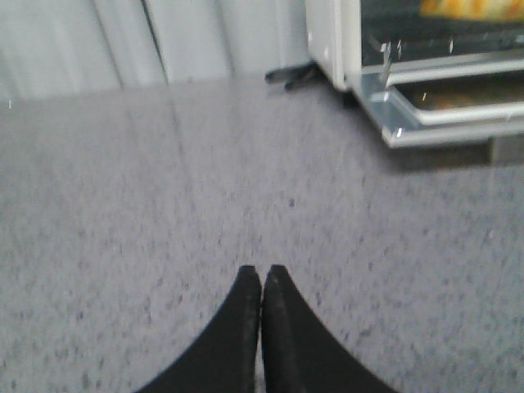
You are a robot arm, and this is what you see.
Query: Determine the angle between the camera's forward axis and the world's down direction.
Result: Around 59°.
